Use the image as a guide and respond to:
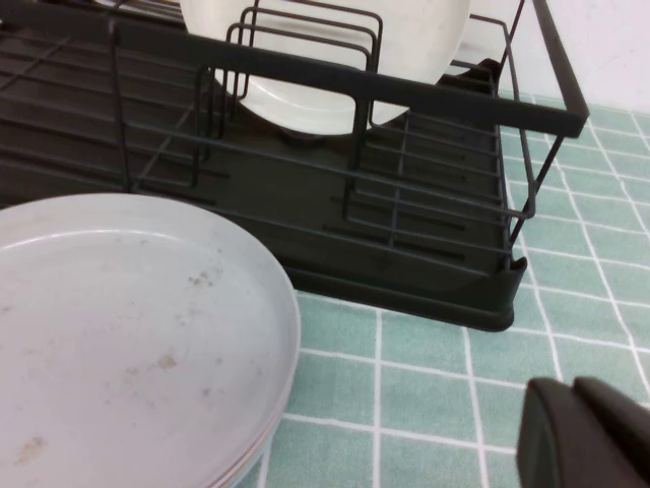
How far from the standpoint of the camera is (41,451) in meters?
0.24

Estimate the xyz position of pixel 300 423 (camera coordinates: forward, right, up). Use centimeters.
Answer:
(28.4, -0.8, -8.0)

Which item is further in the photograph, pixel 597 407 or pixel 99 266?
pixel 99 266

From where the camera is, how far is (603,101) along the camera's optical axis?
61.2 centimetres

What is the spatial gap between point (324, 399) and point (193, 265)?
0.09 meters

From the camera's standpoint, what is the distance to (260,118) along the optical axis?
1.534 ft

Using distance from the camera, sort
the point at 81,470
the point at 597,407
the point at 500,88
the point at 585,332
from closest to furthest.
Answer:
the point at 597,407, the point at 81,470, the point at 585,332, the point at 500,88

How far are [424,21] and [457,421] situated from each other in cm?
27.7

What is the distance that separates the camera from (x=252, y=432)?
0.24 metres

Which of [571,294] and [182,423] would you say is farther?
[571,294]

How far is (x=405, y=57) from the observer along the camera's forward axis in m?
0.44

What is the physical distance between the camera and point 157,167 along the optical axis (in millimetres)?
400

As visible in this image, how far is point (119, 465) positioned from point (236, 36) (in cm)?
31.1

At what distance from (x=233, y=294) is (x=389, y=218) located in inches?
5.42

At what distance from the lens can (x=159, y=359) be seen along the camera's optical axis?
0.901ft

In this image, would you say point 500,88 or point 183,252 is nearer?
point 183,252

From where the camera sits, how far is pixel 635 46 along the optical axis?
574mm

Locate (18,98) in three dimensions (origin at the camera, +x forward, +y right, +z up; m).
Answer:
(0.430, -0.207, 0.106)

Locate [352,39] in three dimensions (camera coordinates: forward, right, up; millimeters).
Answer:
(444, 26, 153)

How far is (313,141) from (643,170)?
28.2 cm

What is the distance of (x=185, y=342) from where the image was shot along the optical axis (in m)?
0.28

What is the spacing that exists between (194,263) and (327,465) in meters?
0.12

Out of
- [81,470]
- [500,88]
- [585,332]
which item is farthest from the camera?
[500,88]
